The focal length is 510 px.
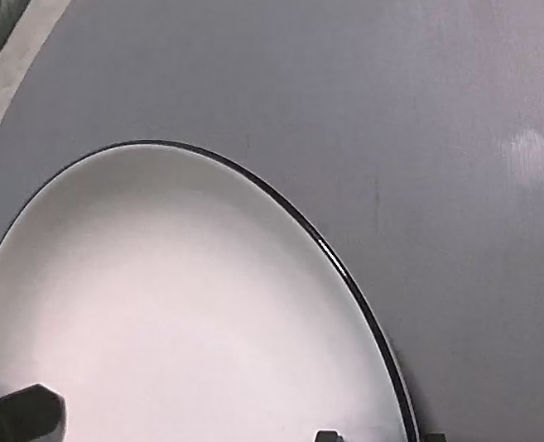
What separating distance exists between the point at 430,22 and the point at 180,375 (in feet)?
0.406

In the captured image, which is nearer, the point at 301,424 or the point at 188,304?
the point at 301,424

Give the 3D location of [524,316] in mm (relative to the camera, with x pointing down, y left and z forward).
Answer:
(21, -59, 107)

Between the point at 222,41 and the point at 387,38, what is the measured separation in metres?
0.058

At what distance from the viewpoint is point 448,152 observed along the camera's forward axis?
12.4cm

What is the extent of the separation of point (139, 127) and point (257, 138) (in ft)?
0.173

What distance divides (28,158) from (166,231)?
0.114 m

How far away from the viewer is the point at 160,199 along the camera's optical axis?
142mm

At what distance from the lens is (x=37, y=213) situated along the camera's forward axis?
0.152 meters

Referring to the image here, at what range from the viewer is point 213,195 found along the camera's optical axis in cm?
13.2

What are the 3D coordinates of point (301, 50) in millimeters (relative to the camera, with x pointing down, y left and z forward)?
(-53, -7, 152)

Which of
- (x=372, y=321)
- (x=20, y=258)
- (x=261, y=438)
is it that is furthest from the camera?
(x=20, y=258)

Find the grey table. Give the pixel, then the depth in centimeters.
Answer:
[521, 134], 11.5 centimeters

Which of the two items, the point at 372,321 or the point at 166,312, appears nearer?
the point at 372,321

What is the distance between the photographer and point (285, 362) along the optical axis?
12.7 cm

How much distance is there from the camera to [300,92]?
149mm

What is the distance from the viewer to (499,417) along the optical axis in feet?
0.343

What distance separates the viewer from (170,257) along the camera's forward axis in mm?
146
